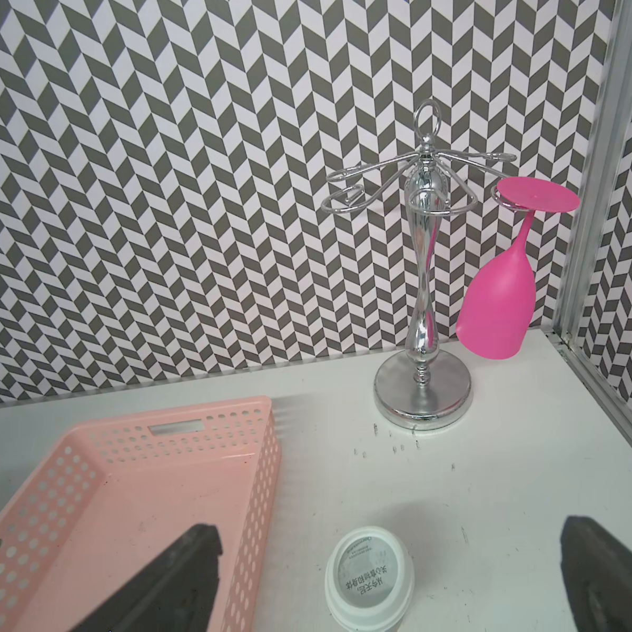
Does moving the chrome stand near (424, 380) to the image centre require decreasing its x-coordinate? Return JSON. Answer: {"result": "yes"}
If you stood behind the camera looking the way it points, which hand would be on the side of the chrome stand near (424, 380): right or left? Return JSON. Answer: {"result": "right"}
